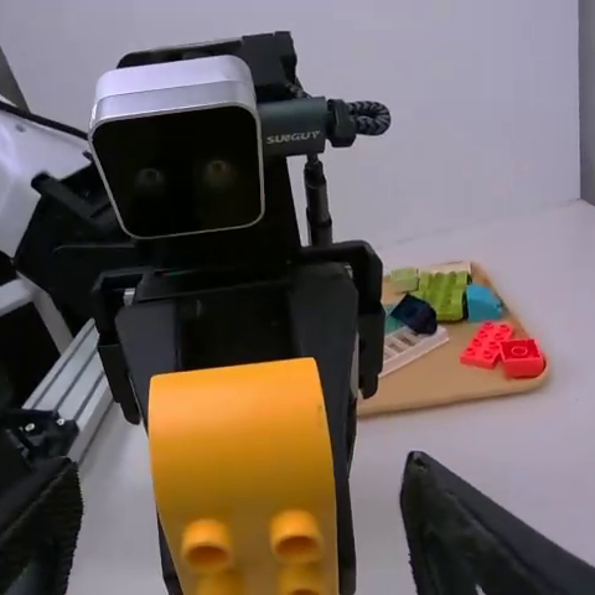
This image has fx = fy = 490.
Q: What left-right shift would put the TCP in line with the board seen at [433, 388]?
A: right by 7.5 inches
Q: To point the jaws dead-on at the block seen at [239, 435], how much should they move horizontally and vertically in the gripper's own frame?
A: right by 0.0 inches; up by 0.6 inches
Q: Depth of the board from the viewer?
A: 18.6 inches
